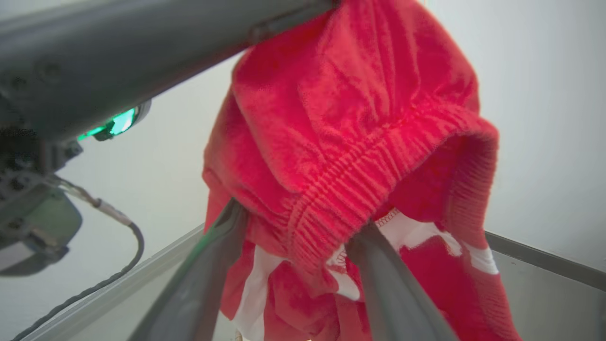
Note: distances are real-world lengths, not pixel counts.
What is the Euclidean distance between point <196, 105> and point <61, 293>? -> Around 21.3 inches, point to point.
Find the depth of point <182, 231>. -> The depth is 27.7 inches.
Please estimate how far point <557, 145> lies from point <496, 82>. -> 6.3 inches
